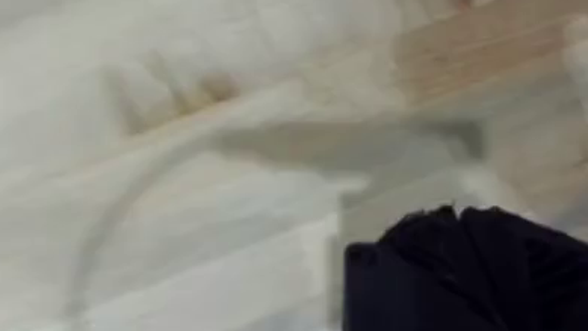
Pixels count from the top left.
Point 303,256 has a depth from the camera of 356 mm.
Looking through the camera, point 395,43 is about 356 mm away.
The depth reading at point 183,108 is 360 mm.
